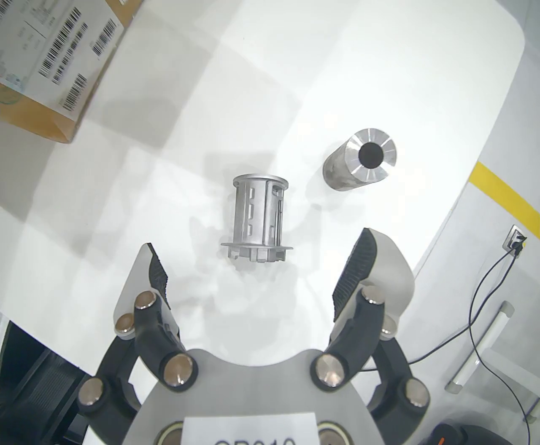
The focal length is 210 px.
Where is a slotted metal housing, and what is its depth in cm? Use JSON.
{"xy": [257, 216], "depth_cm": 15.4}
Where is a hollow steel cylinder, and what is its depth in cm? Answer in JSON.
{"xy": [360, 159], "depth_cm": 13.9}
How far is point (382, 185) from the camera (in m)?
0.19
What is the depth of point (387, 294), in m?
0.08
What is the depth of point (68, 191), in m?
0.20
